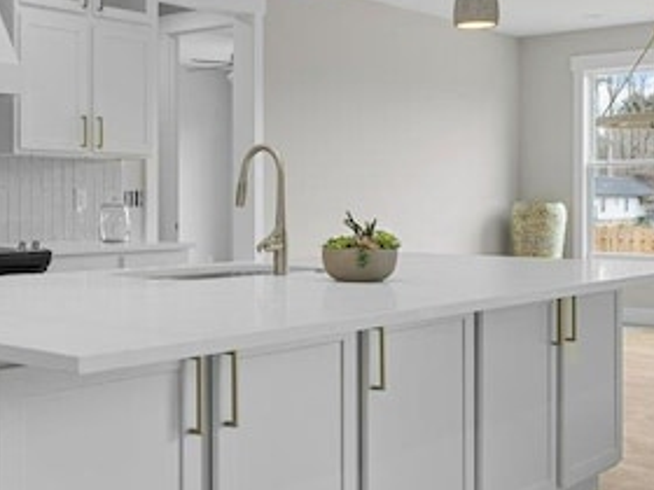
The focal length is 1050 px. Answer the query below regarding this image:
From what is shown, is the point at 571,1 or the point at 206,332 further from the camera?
the point at 571,1

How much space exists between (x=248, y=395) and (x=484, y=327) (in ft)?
3.46

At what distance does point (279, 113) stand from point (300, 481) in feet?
15.7

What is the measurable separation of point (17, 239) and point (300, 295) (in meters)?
3.07

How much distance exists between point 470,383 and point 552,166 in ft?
23.1

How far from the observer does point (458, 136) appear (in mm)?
9084

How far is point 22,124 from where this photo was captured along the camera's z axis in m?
4.94

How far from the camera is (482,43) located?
943cm

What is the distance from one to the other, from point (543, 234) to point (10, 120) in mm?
5562

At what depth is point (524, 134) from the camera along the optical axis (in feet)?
32.8

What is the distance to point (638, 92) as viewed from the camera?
9489 millimetres

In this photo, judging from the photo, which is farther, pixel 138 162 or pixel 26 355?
pixel 138 162

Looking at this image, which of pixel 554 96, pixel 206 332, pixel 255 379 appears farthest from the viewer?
pixel 554 96

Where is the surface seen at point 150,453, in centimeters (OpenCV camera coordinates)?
(-35, 41, 206)

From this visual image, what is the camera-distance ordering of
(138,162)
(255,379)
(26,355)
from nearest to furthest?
(26,355) < (255,379) < (138,162)

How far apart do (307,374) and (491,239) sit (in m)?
7.31

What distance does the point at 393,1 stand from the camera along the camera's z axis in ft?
26.0

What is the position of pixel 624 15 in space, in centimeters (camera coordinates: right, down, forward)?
(239, -188, 885)

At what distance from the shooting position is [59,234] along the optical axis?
18.2 ft

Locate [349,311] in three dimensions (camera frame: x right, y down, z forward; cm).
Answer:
(4, 14, 229)

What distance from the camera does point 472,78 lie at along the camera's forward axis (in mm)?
9278

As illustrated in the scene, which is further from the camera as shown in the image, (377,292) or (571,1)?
(571,1)

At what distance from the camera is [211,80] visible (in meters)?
9.08
